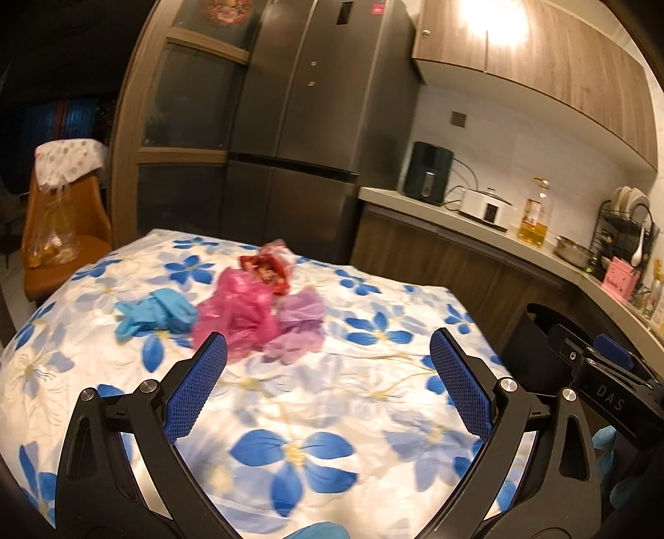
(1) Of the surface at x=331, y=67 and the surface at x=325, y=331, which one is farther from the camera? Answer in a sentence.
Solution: The surface at x=331, y=67 is further.
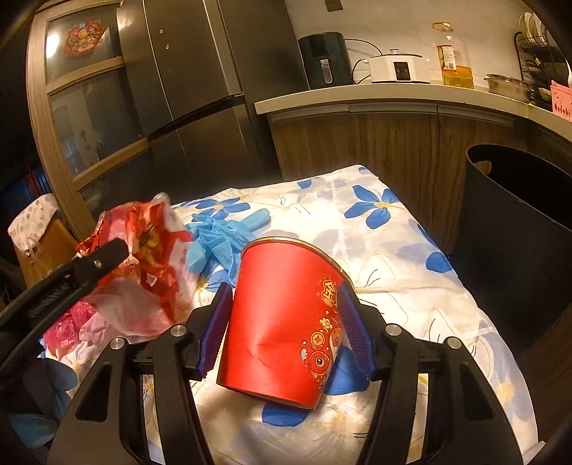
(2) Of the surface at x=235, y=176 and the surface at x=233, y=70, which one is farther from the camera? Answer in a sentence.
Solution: The surface at x=235, y=176 is further.
